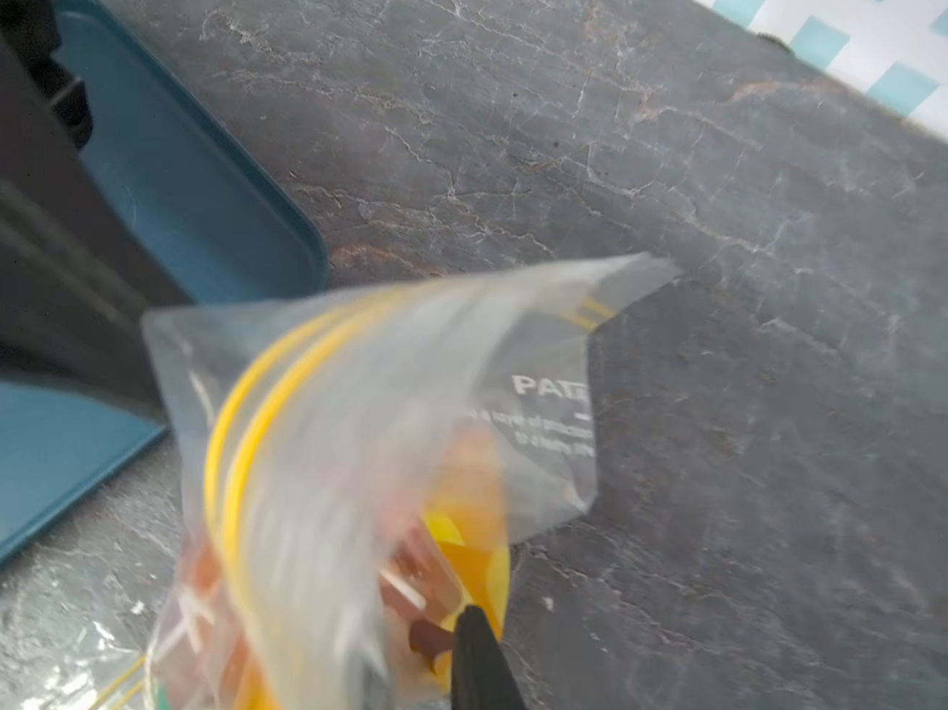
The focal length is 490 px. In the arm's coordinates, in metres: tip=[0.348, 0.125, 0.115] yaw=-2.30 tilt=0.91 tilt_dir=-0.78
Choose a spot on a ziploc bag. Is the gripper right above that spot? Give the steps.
Ziploc bag: pixel (309, 633)
Where the gripper would land: (391, 640)
Offset right in the picture ~ -0.017 m
Offset up in the picture ~ 0.004 m
Picture right, in the arm's axes = (cos(yaw), sin(yaw)) = (cos(-2.30), sin(-2.30)) = (-0.666, -0.746)
Picture up, in the arm's axes = (-sin(yaw), cos(yaw)) = (0.746, -0.666)
Move = offset right * picture right + offset up * picture up = -0.017 * (-0.666, -0.746) + 0.004 * (0.746, -0.666) = (0.014, 0.010) m
Target = tip + move = (0.348, 0.125) + (0.014, 0.010) = (0.362, 0.135) m
Distance to move = sqrt(0.014**2 + 0.010**2) = 0.017 m
Lined up (within 0.02 m)? 0.017 < 0.02, so yes
